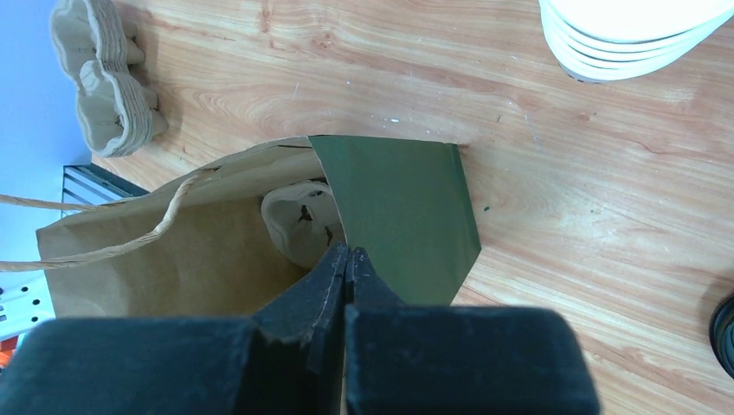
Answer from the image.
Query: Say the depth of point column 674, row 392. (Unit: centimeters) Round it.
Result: 32
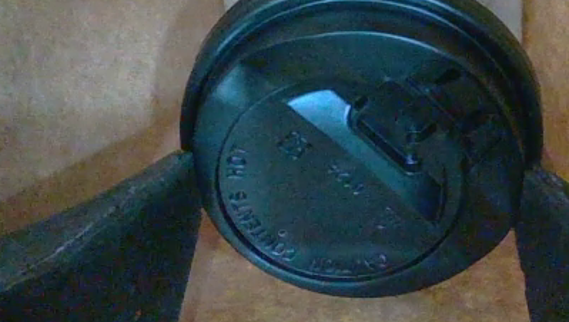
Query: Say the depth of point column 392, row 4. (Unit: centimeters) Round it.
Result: 13
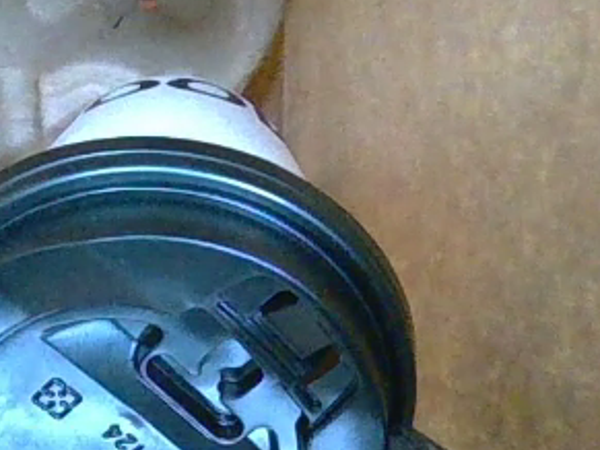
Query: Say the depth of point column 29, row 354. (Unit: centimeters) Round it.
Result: 13
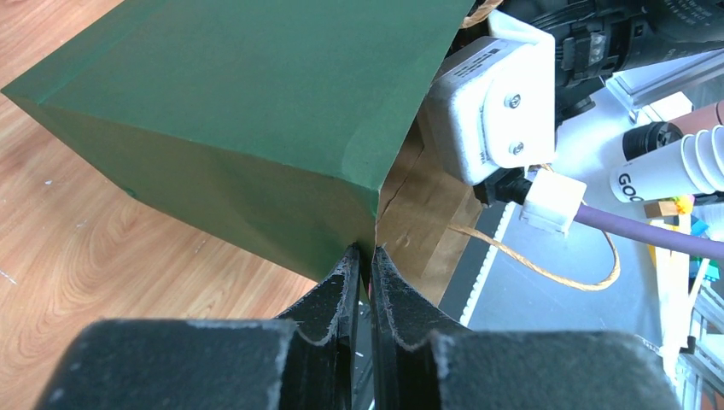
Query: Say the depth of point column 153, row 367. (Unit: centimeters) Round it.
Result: 3
